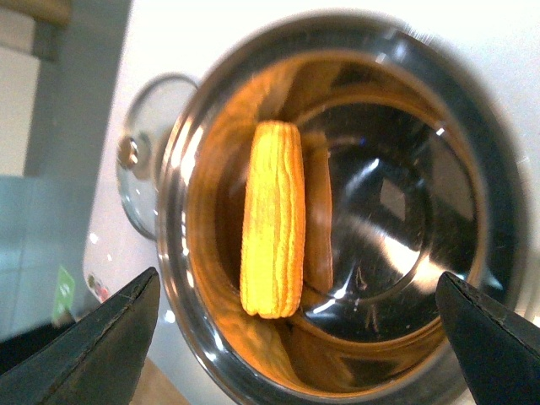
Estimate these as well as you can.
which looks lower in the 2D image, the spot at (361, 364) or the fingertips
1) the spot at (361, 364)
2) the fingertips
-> 1
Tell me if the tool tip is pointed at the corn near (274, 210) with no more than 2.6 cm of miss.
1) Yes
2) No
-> 2
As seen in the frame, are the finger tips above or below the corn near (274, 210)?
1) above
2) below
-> 2
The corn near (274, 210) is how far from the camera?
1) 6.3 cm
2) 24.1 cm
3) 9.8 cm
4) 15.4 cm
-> 2
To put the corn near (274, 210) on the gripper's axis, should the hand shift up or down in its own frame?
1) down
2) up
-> 1
